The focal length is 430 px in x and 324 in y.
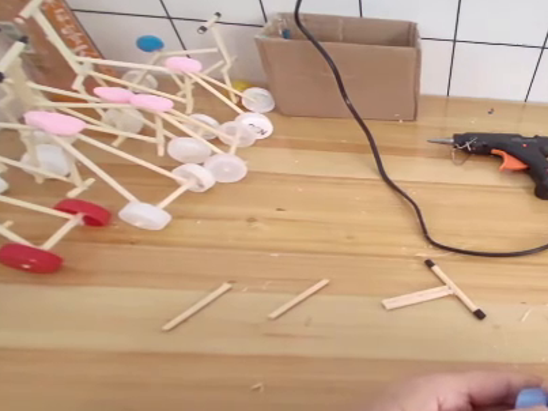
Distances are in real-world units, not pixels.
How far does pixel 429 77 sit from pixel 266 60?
0.615 ft

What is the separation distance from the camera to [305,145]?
45.5 centimetres

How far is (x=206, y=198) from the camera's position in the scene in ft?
1.343

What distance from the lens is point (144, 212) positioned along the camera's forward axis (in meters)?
0.371

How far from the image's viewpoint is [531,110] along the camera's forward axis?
0.450 meters

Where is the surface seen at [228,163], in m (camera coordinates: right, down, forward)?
(-0.031, -0.047, 0.404)

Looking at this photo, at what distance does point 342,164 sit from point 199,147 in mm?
122

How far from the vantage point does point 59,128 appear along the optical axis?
0.359m

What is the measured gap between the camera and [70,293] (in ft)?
1.151

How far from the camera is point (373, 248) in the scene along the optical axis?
320 mm

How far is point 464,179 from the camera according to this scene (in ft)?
1.197

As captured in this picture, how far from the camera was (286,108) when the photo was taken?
47.9 cm

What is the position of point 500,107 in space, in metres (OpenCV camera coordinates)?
(0.258, -0.161, 0.460)

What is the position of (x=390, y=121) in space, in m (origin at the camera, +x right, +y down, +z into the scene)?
(0.122, -0.124, 0.460)
